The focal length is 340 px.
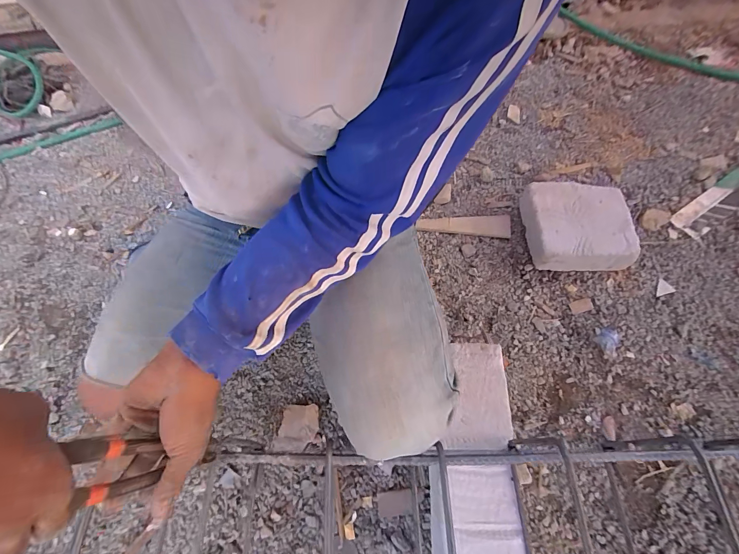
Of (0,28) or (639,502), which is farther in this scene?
(0,28)

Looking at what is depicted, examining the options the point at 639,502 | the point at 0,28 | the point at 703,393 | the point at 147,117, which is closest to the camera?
the point at 147,117

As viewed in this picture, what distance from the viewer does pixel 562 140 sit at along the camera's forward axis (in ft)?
2.895

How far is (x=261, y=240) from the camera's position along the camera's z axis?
1.081 ft

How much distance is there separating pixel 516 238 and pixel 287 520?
0.736 metres

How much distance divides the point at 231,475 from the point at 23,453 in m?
0.517

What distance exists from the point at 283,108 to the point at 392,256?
21.1cm

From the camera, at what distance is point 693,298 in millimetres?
697

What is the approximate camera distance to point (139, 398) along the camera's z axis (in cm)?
29.6

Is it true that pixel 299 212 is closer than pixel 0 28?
Yes

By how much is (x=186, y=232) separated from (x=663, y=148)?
3.479ft

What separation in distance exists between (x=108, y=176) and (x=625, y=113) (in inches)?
58.16

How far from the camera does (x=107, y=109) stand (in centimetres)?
116.4

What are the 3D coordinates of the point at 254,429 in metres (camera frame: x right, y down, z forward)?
(-0.224, 0.297, 0.661)

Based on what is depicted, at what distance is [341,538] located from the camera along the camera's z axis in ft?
1.898

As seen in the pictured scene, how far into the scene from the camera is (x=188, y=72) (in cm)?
22.0

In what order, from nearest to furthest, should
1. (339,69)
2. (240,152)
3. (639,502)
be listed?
1. (339,69)
2. (240,152)
3. (639,502)

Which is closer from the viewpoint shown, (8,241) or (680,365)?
(680,365)

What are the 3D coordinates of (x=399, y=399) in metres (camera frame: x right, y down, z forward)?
(0.028, 0.113, 0.313)

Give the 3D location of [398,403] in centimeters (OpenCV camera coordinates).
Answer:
(2.7, 11.7, 31.3)

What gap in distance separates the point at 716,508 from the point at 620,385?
22.0 centimetres

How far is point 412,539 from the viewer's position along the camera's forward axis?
0.570 metres

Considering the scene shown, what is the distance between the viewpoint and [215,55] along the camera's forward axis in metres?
0.186
